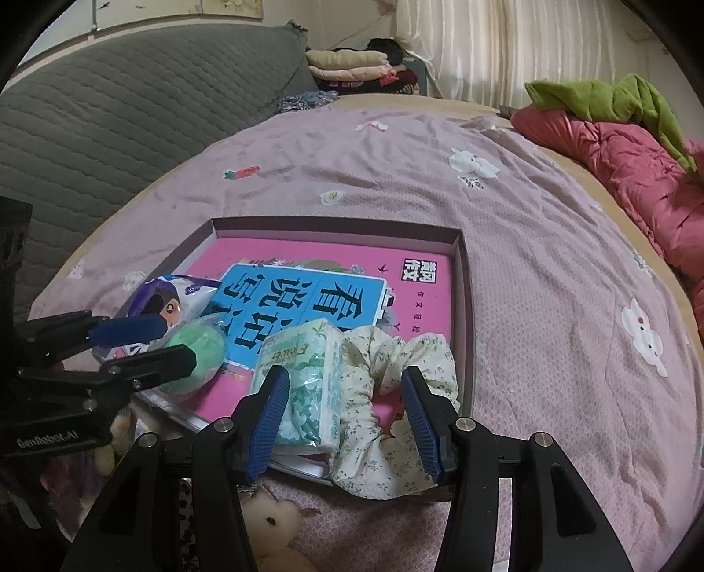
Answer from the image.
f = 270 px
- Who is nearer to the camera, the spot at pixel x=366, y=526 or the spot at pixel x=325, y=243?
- the spot at pixel x=366, y=526
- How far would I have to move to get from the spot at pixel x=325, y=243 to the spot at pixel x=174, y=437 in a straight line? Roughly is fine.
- 23 cm
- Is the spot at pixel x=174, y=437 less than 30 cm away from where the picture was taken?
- yep
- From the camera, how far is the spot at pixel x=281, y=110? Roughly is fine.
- 102 cm
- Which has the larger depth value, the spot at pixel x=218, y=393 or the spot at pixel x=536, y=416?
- the spot at pixel x=218, y=393
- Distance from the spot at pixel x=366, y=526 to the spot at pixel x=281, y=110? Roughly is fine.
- 141 cm
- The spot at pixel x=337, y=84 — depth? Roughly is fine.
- 131 cm
